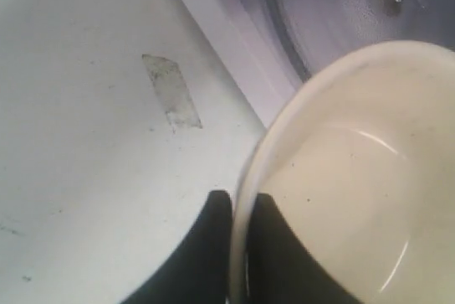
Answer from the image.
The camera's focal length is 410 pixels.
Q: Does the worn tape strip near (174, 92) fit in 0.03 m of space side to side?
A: yes
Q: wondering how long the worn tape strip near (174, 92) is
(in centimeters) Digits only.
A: 5
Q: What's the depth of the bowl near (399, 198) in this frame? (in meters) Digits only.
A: 0.17
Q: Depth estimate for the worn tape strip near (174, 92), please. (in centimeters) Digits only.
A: 26
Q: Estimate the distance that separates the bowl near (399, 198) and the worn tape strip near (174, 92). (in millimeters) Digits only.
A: 148
